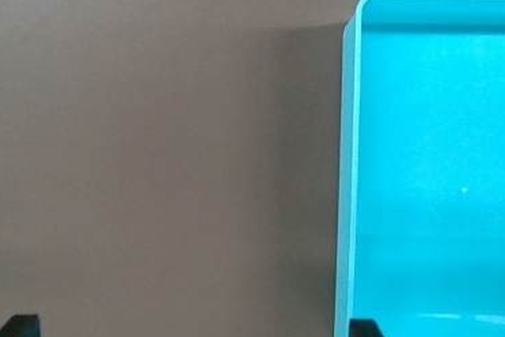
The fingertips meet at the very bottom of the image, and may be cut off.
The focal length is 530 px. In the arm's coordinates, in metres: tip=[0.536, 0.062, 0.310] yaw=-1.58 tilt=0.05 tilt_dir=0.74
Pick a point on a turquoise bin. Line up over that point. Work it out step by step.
Turquoise bin: pixel (504, 146)
Where the gripper would land: (231, 178)
Offset right in the image ≈ 0.243 m
Offset up in the image ≈ 0.027 m
Image right, in the arm's axes = (cos(yaw), sin(yaw)) = (cos(-1.58), sin(-1.58)) = (-0.009, -1.000)
Image up, in the arm's axes = (-sin(yaw), cos(yaw)) = (1.000, -0.009)
Move = offset right · image right + offset up · image up = 0.243 · (-0.009, -1.000) + 0.027 · (1.000, -0.009) = (0.025, -0.243) m
Goal = tip + move = (0.536, 0.062) + (0.025, -0.243) = (0.561, -0.181) m
Distance to move = √(0.025² + (-0.243)²) = 0.244 m
Lined up before the move (within 0.02 m)? 0.244 ≥ 0.02, so no
